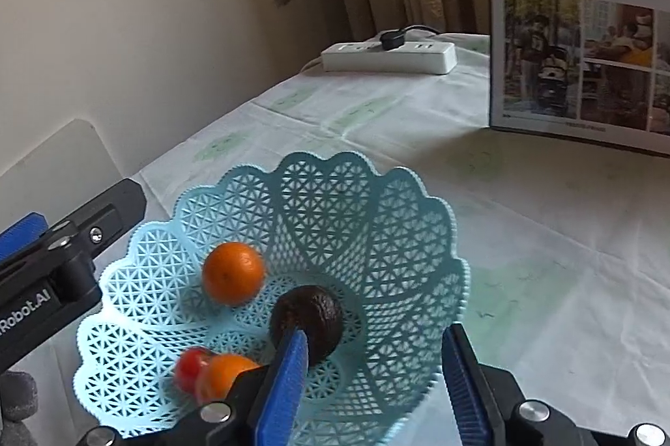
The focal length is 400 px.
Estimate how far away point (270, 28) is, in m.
0.755
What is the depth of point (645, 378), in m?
0.161
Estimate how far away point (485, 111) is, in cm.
37.7
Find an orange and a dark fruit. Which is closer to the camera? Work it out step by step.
Orange: at (234, 269), depth ≈ 22.8 cm
Dark fruit: at (307, 308), depth ≈ 19.7 cm
Compare the depths: 19.7 < 22.8
Closer: dark fruit
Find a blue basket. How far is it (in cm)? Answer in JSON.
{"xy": [339, 225], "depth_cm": 25.9}
